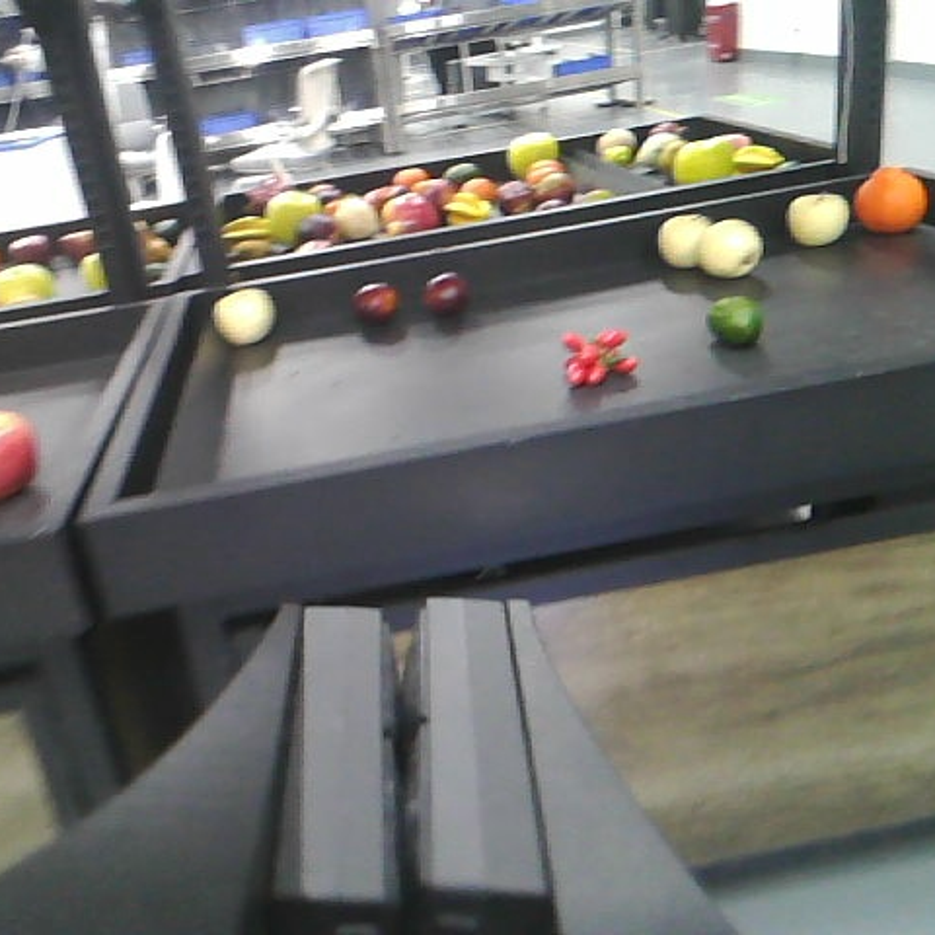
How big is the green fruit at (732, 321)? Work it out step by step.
True size ≈ 5.9 cm
Opposite edges: (708, 321), (762, 321)
Apparent size = 762 − 708 = 54 px
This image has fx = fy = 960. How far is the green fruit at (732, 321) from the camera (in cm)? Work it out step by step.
Distance = focal length × true size / apparent size = 960 × 5.9 / 54 = 104.9 cm
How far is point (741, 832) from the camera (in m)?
1.113
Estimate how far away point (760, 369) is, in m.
1.037
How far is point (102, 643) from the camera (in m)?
0.956
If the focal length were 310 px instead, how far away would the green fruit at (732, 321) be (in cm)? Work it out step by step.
Distance = focal length × true size / apparent size = 310 × 5.9 / 54 = 33.9 cm
